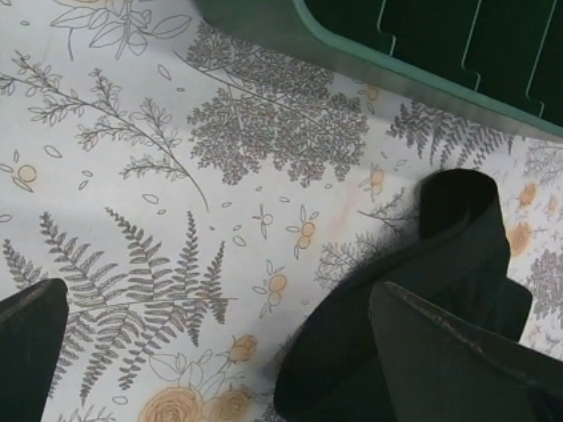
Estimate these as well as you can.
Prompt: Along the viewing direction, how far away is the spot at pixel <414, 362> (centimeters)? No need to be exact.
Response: 12 centimeters or so.

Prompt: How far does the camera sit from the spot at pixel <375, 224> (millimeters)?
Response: I'd estimate 350 millimeters.

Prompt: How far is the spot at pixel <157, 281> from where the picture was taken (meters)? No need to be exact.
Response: That's 0.26 meters.

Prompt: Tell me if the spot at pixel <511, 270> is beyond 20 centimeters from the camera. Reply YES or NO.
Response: YES.

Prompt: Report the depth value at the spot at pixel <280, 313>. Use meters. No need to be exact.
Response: I'd say 0.32 meters.

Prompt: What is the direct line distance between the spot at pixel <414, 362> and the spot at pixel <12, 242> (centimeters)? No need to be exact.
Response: Straight line: 17 centimeters.

